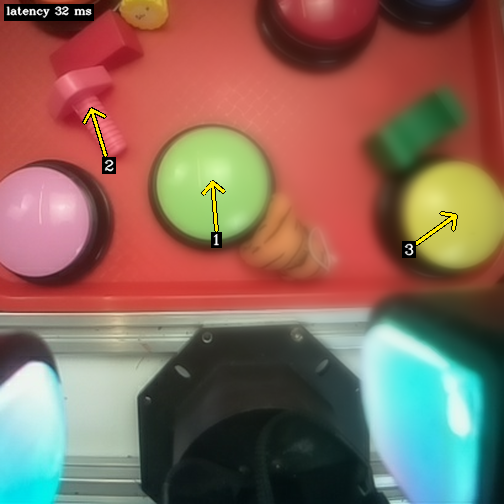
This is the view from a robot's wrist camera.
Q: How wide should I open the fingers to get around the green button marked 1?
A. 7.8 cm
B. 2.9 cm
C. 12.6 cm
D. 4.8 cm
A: A. 7.8 cm
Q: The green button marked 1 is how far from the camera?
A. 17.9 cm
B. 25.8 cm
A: B. 25.8 cm
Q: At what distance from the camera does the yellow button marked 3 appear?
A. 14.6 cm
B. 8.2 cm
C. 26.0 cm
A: C. 26.0 cm
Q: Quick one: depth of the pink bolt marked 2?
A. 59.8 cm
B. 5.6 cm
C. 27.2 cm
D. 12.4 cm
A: C. 27.2 cm
